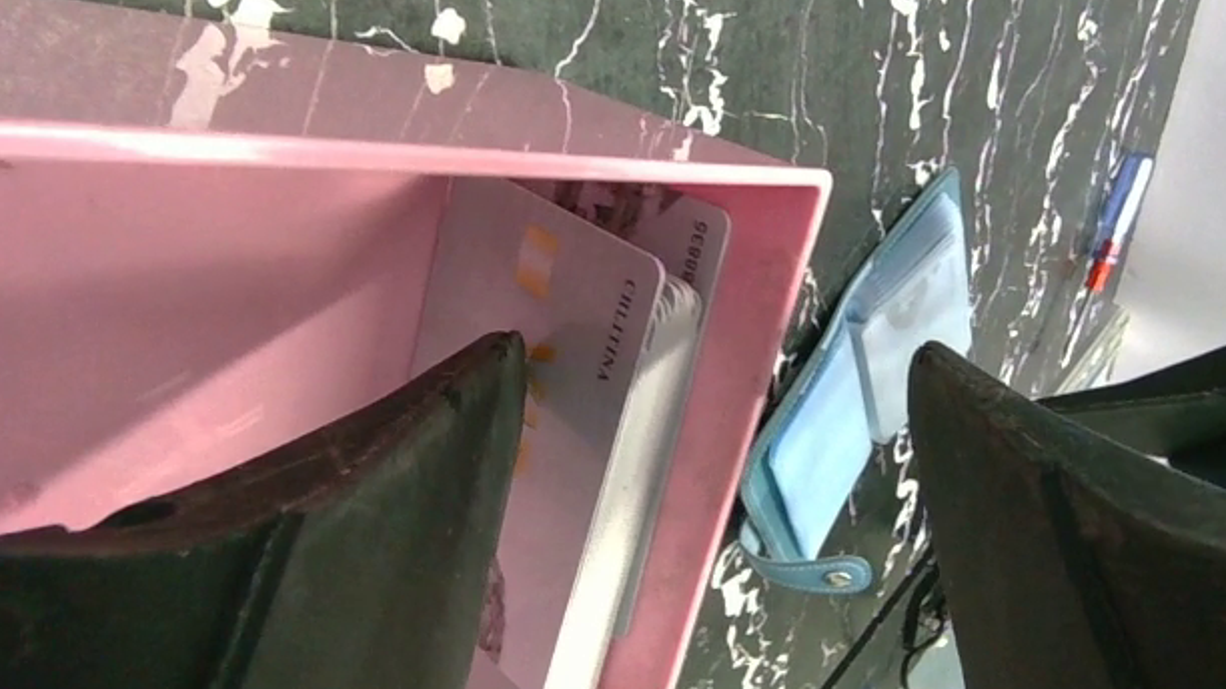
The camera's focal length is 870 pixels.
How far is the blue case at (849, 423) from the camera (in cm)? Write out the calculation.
Actual span ≈ 17.5 cm
Opposite edges: (782, 583), (955, 171)
Span in the image = sqrt((955 - 782)^2 + (583 - 171)^2) = 447 px
Depth = focal length * actual span / span in the image = 870 * 17.5 / 447 = 34.1 cm
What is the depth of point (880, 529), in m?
0.478
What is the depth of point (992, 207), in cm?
42.9
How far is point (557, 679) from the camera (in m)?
0.155
